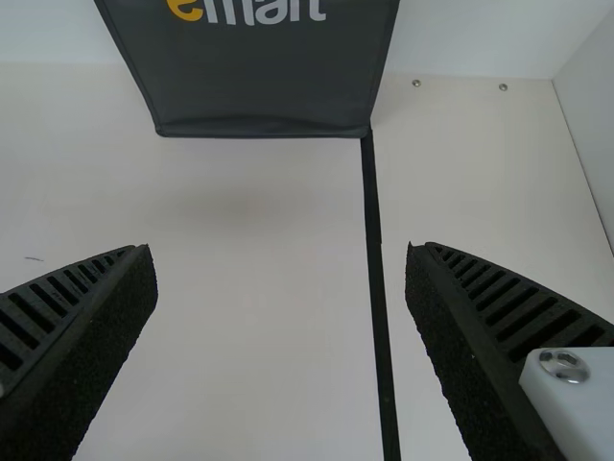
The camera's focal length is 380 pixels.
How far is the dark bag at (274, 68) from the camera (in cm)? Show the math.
Real span: about 28.9 cm
Edges: (129, 68), (382, 68)
Span in the image = 382 - 129 = 253 px
Depth = focal length * real span / span in the image = 380 * 28.9 / 253 = 43.4 cm
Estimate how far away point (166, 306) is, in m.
0.425
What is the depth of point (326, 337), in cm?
41.9
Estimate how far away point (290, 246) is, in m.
0.463
